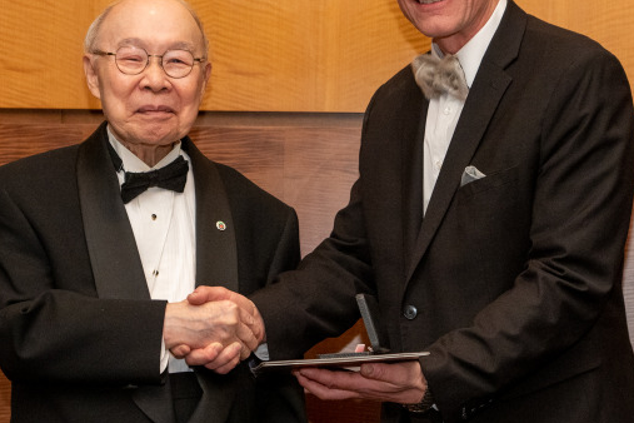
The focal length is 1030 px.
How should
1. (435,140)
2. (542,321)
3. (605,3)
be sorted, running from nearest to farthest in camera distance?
(542,321)
(435,140)
(605,3)

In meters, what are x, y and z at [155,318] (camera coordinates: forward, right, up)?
(2.42, -0.38, -0.25)

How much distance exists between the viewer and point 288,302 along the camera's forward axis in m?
2.68

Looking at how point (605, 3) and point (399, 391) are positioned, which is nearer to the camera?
point (399, 391)

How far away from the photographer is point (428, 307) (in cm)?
249

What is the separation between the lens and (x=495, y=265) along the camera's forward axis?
2.42 meters

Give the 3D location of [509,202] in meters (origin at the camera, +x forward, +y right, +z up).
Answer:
(2.40, 0.45, 0.02)

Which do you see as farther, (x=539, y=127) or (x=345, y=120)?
(x=345, y=120)

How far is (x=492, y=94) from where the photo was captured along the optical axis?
249 centimetres

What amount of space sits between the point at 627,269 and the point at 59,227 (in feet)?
5.72

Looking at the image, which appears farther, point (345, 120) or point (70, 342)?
point (345, 120)

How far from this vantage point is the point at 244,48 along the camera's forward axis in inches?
133

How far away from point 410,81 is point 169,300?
2.95ft

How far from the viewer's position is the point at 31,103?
3.40 metres

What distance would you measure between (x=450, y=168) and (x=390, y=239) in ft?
0.92

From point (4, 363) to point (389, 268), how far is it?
97 cm

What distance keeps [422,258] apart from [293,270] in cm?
49

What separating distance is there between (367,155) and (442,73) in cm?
34

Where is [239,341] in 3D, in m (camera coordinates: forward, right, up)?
(2.50, -0.19, -0.31)

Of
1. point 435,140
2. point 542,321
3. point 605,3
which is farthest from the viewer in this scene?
point 605,3

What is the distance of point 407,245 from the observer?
2596 millimetres

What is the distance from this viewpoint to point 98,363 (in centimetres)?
242

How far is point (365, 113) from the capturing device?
307 centimetres
